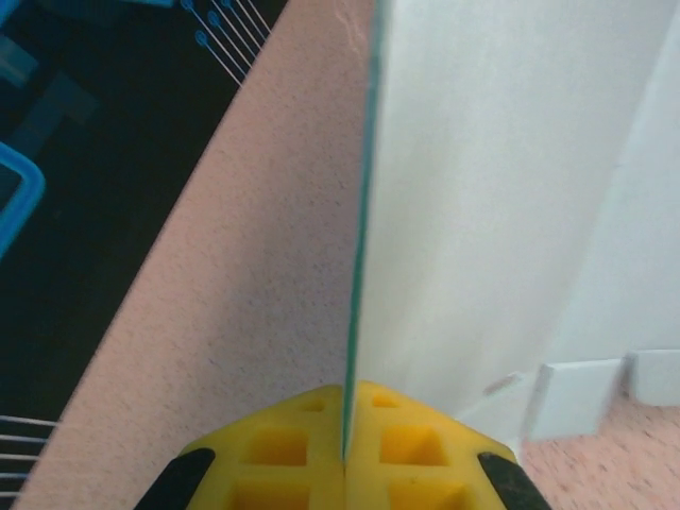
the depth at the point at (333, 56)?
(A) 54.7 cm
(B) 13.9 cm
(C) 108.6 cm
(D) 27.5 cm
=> (A) 54.7 cm
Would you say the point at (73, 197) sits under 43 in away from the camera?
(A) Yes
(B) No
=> (A) Yes
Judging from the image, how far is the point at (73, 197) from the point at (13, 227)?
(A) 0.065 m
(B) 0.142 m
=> (A) 0.065 m
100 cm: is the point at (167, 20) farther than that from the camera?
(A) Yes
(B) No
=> (B) No
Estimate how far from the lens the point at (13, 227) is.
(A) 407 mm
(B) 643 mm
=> (A) 407 mm
